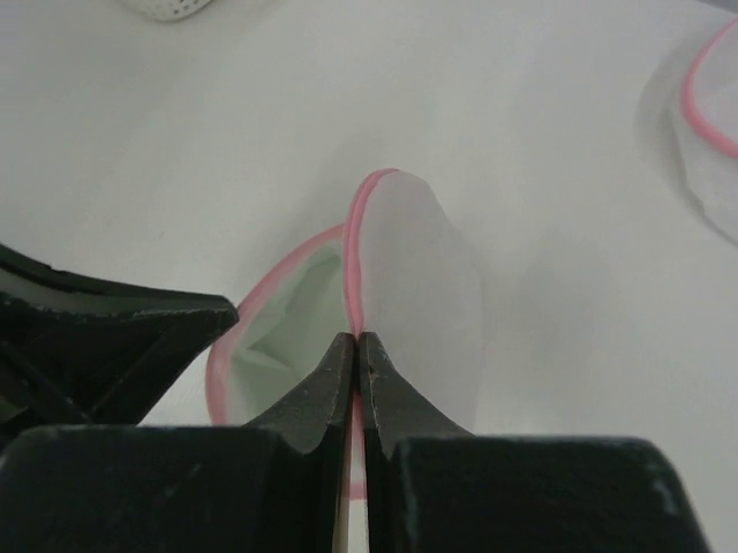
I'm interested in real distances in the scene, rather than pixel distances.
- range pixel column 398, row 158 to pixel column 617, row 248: 20 cm
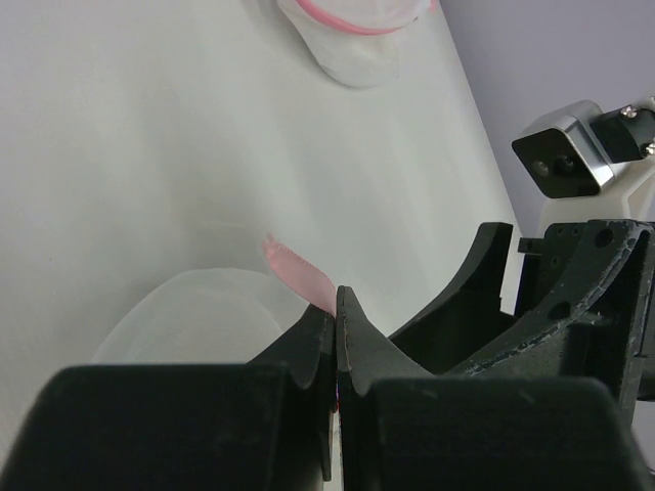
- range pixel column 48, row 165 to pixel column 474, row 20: 69 cm
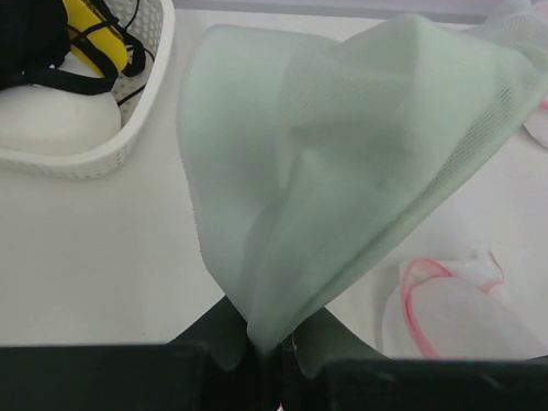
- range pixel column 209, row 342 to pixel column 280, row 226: 3 cm
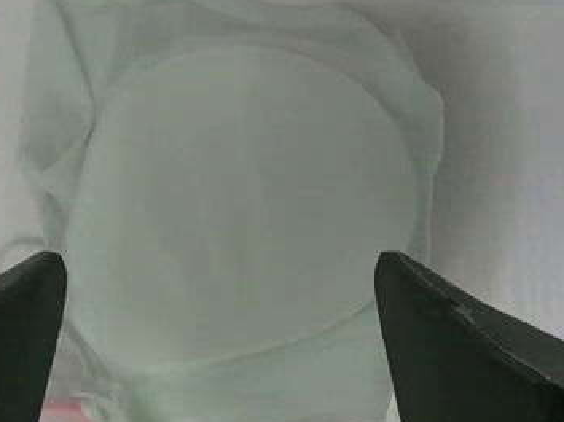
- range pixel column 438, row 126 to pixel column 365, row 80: 3 cm
